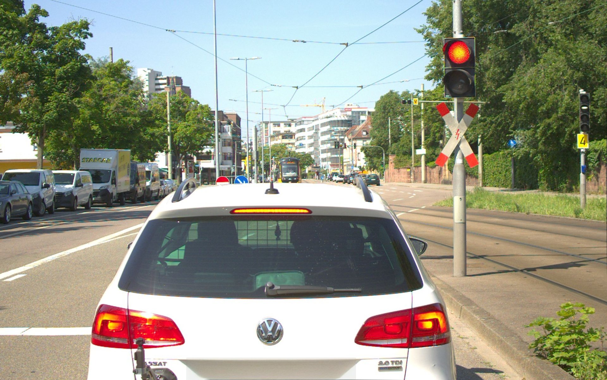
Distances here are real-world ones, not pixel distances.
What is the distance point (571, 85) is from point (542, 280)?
4004 centimetres

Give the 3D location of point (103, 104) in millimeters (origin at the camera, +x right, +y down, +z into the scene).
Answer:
(-11606, -4709, 63383)

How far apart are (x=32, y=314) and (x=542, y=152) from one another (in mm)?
47704

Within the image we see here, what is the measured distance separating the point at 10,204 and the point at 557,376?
31.9 metres

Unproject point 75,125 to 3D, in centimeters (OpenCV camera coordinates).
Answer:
(-1320, -350, 6330)

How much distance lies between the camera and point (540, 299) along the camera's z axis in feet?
37.6

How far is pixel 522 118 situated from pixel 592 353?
5418cm

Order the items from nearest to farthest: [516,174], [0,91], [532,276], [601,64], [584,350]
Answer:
[584,350]
[532,276]
[0,91]
[601,64]
[516,174]

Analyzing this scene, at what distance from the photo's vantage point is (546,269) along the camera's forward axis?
14.9 m

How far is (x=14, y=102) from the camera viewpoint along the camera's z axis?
46647mm

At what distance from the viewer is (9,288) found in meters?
14.5

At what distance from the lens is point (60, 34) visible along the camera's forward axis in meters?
56.2

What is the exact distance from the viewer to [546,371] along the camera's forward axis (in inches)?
300

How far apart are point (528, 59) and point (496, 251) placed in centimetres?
4066

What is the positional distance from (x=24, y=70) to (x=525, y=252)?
32785 millimetres

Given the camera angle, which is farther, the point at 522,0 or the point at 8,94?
the point at 522,0

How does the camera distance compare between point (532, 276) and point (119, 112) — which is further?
point (119, 112)

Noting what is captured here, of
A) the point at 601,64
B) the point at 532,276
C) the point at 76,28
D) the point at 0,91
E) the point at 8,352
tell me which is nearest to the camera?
the point at 8,352

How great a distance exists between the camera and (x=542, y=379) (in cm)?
747

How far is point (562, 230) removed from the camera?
24465mm

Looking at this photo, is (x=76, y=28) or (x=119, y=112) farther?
(x=119, y=112)

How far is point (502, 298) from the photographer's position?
11.6m

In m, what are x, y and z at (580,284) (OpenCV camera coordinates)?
(3.32, 1.16, 12.87)
